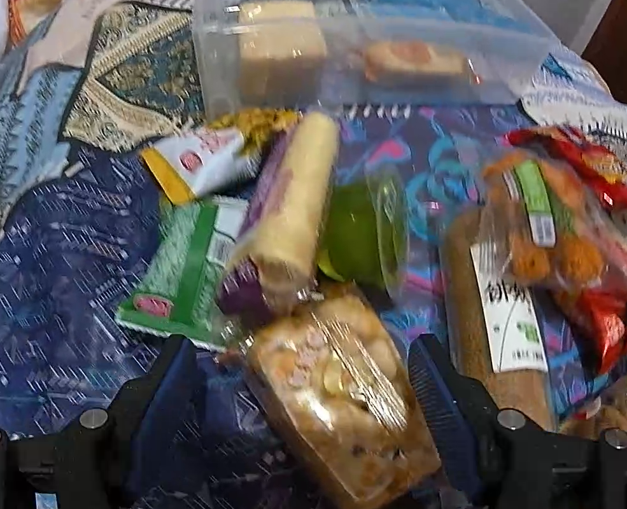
> Please tell me the depth of the spot at (16, 226) as seen from the camera. (in millimeters) No need to be exact. Leave out the unit.
183
> How far away from the viewer does the spot at (471, 446) sit, in millimeters? No need to be exact. Leave out the unit.
68
> Assess if the spot at (217, 191) is at a larger distance from the camera than the spot at (540, 270). Return a boolean.
True
> What's the 3D distance the spot at (471, 446) to the spot at (619, 415), in millimeters? No need to be exact. Leave out the unit.
110
